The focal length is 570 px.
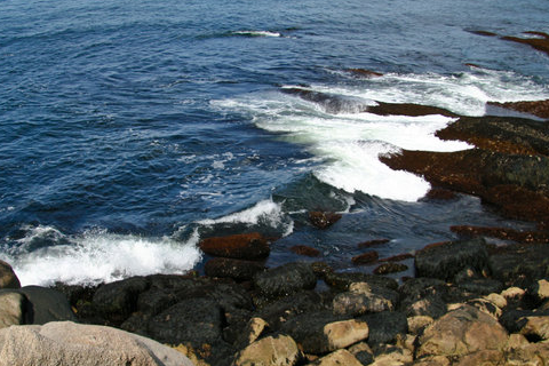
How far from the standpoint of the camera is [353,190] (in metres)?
22.1

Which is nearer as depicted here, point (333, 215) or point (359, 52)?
point (333, 215)

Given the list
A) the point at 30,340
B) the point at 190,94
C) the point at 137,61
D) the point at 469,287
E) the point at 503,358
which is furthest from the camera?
the point at 137,61

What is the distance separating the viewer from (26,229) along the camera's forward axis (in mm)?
19639

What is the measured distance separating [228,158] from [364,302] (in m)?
12.6

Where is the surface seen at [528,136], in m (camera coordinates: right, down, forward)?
(11.03, -2.01, 24.30)

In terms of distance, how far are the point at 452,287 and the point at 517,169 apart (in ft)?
27.0

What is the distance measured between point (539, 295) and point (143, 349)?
36.5ft

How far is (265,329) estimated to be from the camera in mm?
12820

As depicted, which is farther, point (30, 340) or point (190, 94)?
point (190, 94)

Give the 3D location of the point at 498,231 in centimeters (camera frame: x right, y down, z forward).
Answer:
(753, 164, 1889)

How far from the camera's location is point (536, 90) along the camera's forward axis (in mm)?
33848

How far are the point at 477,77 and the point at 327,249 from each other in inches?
937

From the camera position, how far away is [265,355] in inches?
432

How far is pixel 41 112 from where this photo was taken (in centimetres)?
3025

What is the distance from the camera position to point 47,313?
11.0 meters

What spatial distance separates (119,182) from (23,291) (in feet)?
39.8

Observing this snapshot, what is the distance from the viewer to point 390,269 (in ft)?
56.5

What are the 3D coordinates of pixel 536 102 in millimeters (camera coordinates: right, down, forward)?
(14317, -4396, 30592)

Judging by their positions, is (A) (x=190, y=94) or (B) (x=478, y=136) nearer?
(B) (x=478, y=136)

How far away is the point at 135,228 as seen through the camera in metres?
19.9

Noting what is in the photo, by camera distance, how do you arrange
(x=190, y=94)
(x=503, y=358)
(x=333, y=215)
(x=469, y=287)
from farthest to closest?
(x=190, y=94) → (x=333, y=215) → (x=469, y=287) → (x=503, y=358)

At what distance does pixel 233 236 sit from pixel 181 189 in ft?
16.5
